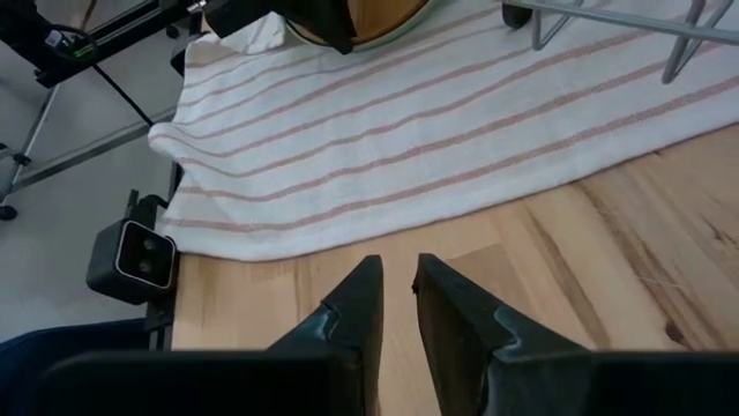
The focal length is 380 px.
The spot at pixel (628, 179) and the spot at pixel (460, 146) differ in depth, and the closer of them is the spot at pixel (628, 179).
Of the spot at pixel (513, 221) and the spot at pixel (24, 261), the camera is closer to the spot at pixel (513, 221).
The estimated depth of the spot at pixel (126, 172) from the camera is 76.1 inches.
The image puts the spot at pixel (442, 214) at a depth of 9.4 inches.
The distance between the camera and the spot at pixel (558, 125) comes out to 9.5 inches.
